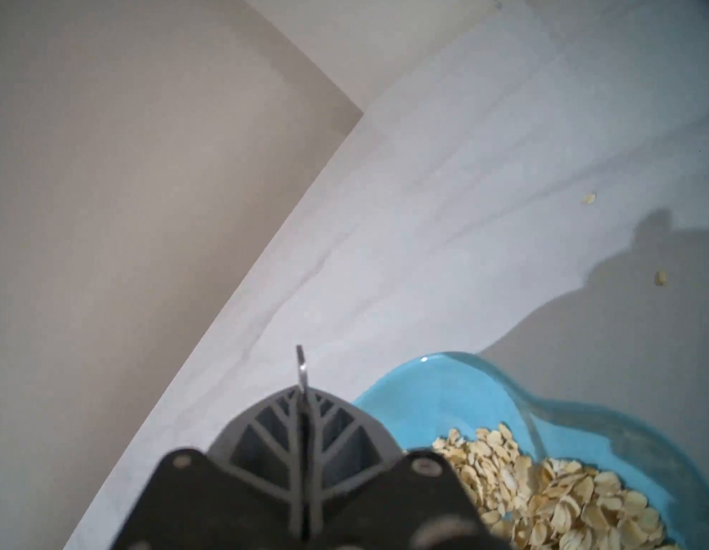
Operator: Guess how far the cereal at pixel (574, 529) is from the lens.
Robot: 9.4 centimetres
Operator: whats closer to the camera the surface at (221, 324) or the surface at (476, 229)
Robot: the surface at (476, 229)
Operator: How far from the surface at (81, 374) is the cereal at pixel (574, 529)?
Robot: 94.1 centimetres
